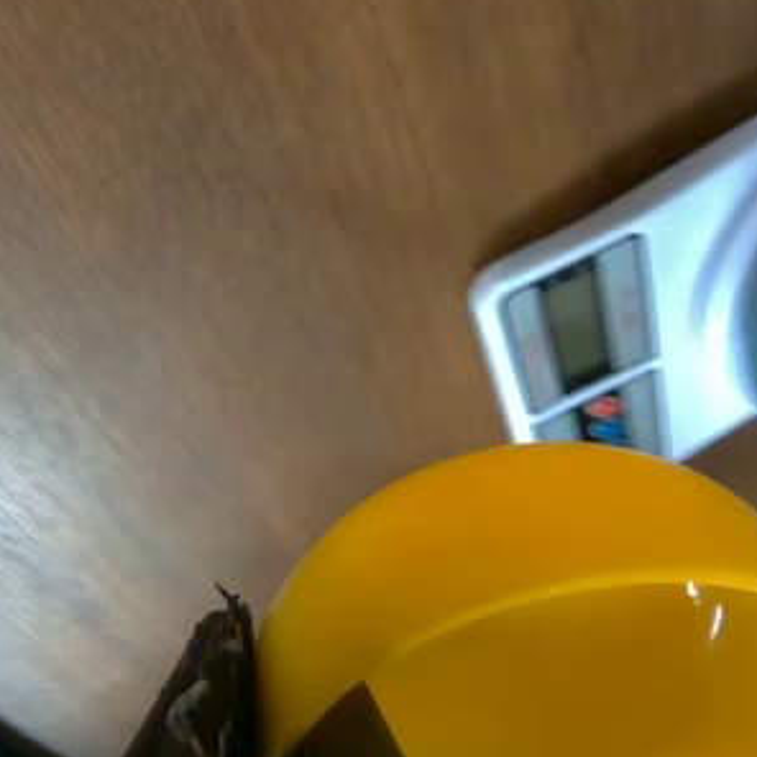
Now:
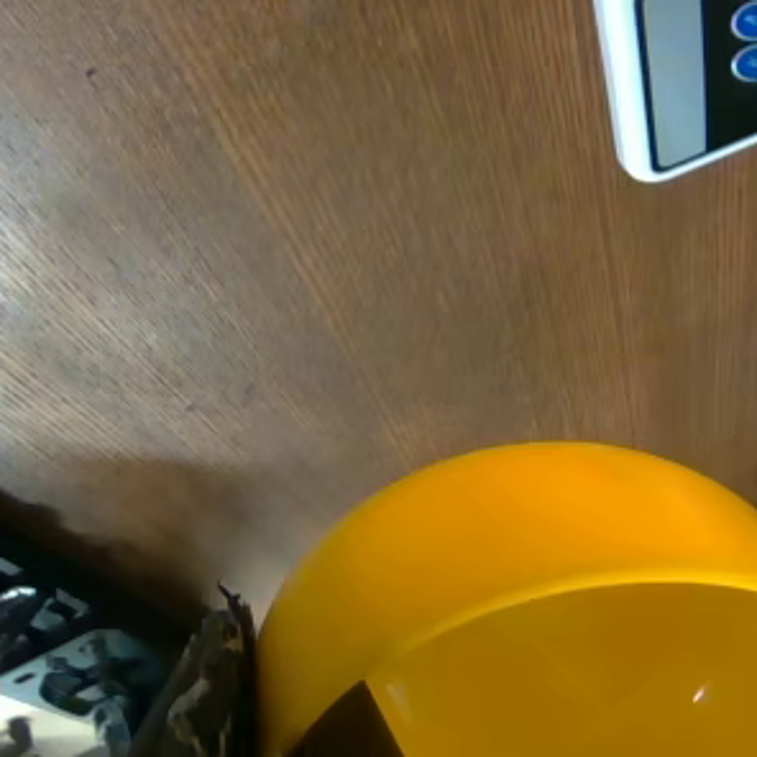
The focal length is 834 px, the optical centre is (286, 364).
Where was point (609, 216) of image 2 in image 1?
hidden
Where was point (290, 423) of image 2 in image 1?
hidden
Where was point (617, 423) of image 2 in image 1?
hidden
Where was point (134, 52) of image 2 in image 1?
[225, 481]
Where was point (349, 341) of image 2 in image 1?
hidden
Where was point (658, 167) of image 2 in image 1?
hidden
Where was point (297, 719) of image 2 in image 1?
on the gripper
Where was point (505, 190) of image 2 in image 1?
hidden
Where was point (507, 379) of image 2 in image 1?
hidden
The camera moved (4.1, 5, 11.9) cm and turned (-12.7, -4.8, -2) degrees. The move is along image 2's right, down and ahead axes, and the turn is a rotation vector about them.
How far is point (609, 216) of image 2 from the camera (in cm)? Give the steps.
In image 1: hidden, so can't triangulate
Depth by eye ≈ 29.5 cm
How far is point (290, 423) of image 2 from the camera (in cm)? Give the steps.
In image 1: hidden, so can't triangulate
Depth by eye ≈ 33.2 cm
